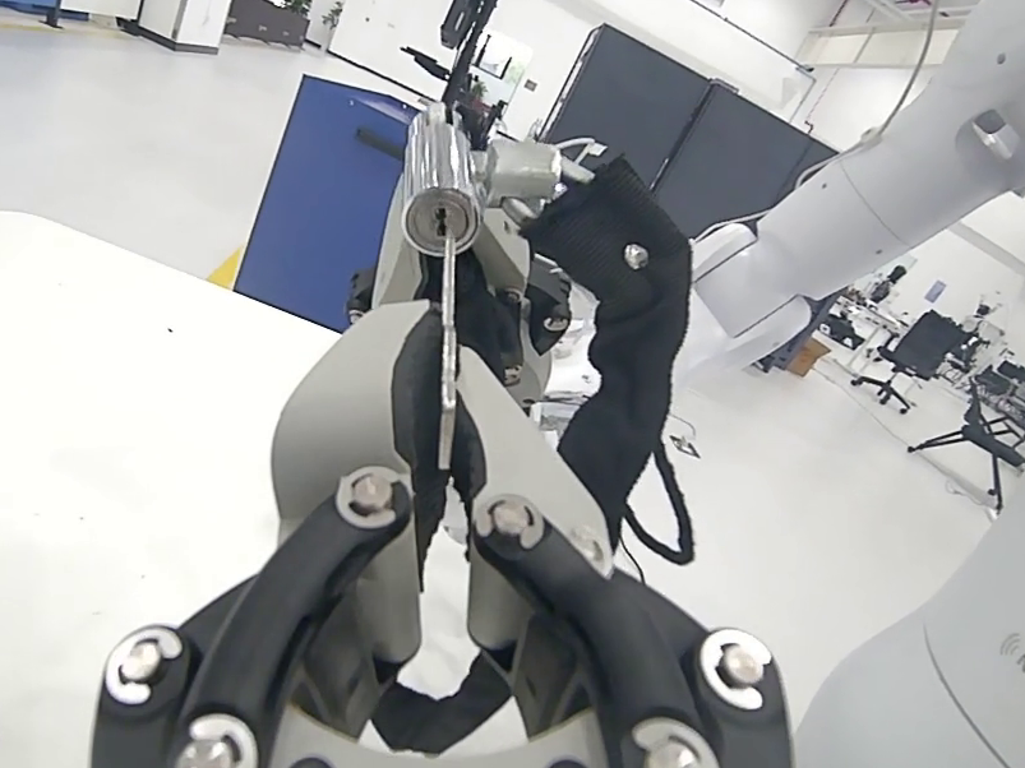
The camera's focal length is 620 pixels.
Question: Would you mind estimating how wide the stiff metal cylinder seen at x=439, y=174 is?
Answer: Approx. 1.8 centimetres.

